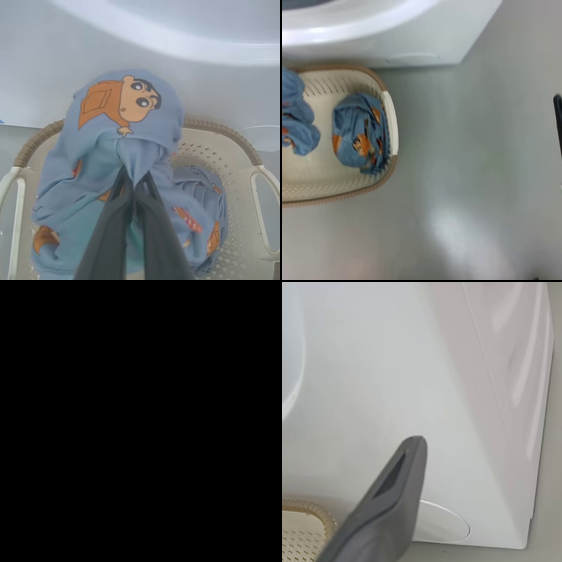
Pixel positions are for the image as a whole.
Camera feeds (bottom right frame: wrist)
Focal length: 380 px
How far are the surface at (x=352, y=437) and the surface at (x=333, y=401) from each other, in centimetres?
Answer:
~4.2cm
Please estimate how far the white washing machine near (x=344, y=303) lies from the surface at (x=451, y=433). (in centimetres)
Answer:
~11.9cm
Roughly how far is the surface at (x=291, y=450) from the surface at (x=367, y=389) in the actual scene, in centimetres?
Answer:
~13.7cm
The surface at (x=291, y=450) closer than the white washing machine near (x=344, y=303)?
Answer:
no
Is the separation between the surface at (x=413, y=292) and the camera under 50cm?
Answer:
yes
Compute the depth of the surface at (x=333, y=401) in camera coordinates. (in centimetres)
Answer:
~30.2cm
Is the surface at (x=451, y=433) or the surface at (x=352, y=437) the nearer one?
Answer:
the surface at (x=451, y=433)
